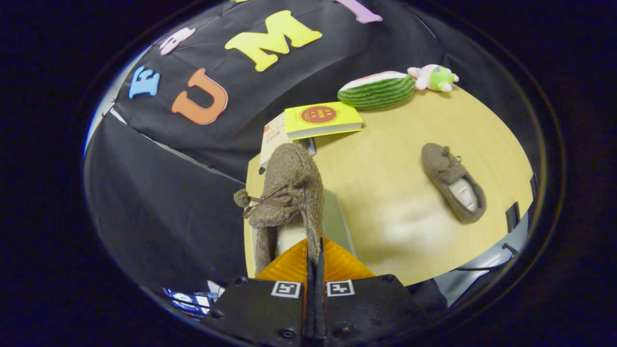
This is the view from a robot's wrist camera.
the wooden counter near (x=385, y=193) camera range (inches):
14.7
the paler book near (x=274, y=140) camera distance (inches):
22.9
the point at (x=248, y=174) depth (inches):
32.7
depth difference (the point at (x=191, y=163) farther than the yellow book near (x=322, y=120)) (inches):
13.2
